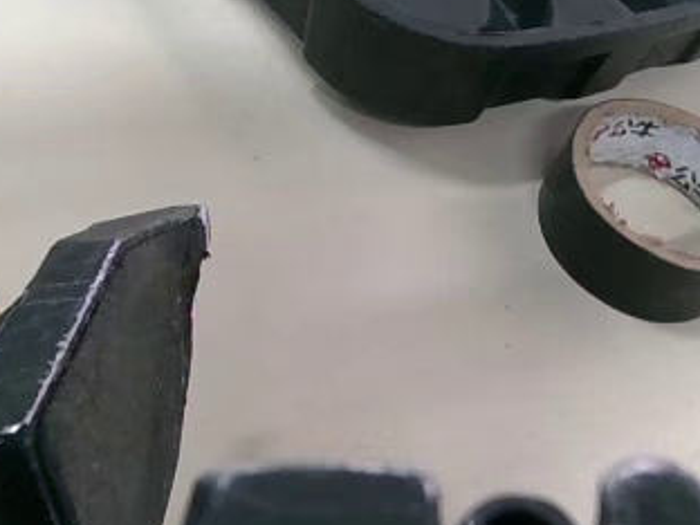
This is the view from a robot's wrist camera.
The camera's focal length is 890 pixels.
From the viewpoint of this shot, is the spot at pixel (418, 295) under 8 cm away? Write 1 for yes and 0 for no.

0

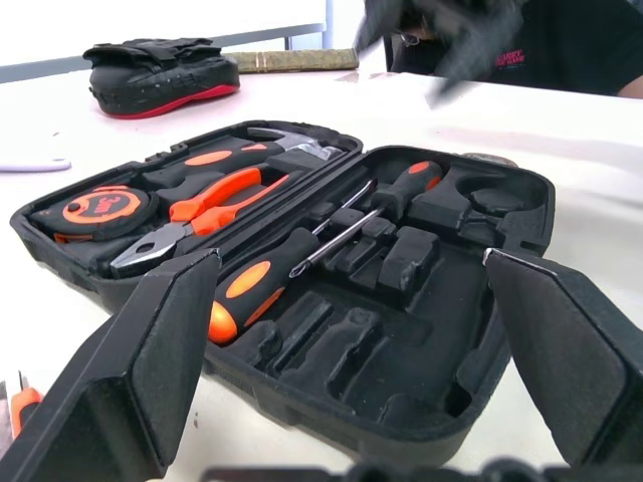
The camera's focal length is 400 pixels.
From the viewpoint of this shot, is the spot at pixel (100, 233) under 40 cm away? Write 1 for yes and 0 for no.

1

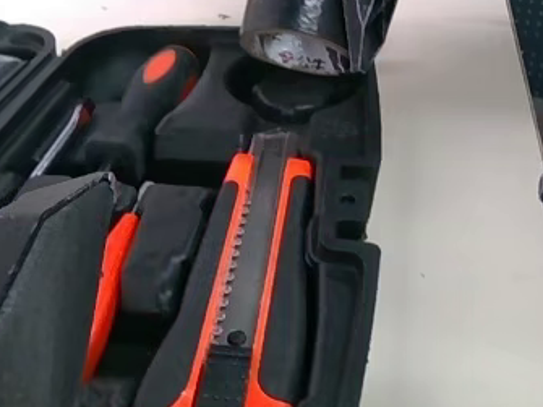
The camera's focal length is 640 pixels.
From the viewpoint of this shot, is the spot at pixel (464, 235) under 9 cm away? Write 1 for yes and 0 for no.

0

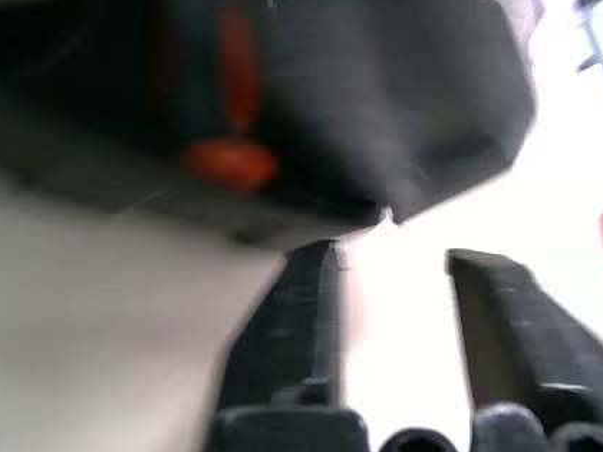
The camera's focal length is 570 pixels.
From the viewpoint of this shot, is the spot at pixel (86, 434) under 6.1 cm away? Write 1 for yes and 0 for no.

0

